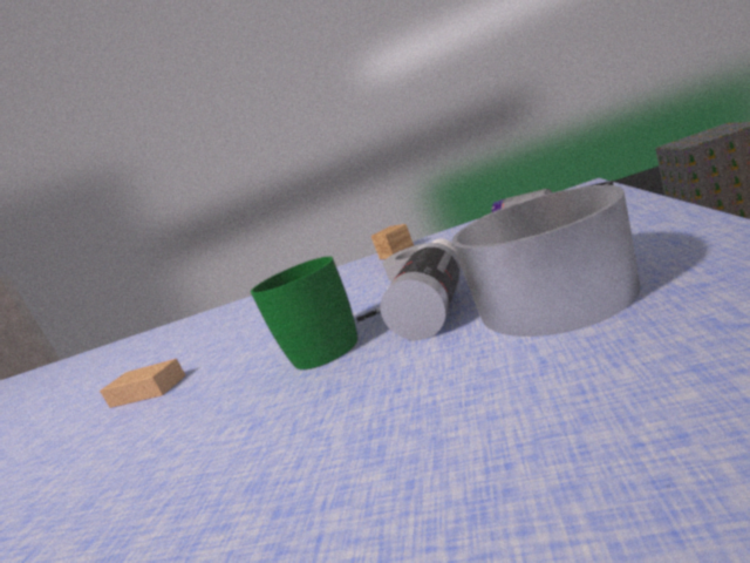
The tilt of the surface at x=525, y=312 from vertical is 3 degrees.
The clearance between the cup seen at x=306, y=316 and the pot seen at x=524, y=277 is 0.09 m.
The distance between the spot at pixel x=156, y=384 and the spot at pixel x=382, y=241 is 0.31 m.
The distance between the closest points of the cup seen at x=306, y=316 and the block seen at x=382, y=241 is 0.20 m.
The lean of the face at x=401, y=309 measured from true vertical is 0 degrees.
